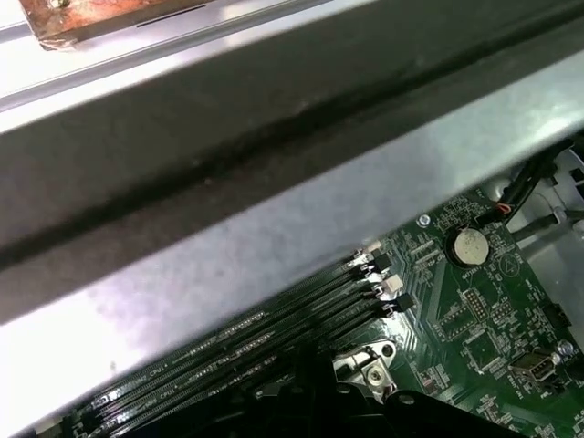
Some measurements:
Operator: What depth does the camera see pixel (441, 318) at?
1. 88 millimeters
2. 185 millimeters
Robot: 2
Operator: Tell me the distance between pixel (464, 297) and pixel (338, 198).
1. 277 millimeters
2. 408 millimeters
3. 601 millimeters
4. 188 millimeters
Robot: 4
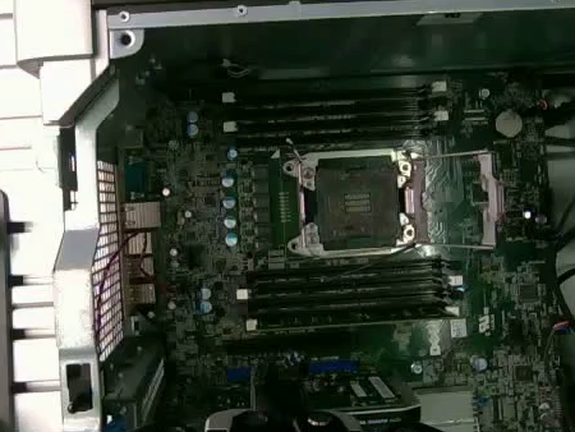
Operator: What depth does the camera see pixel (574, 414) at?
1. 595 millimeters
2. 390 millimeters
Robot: 2
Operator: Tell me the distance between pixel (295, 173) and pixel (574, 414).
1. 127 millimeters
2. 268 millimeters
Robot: 2
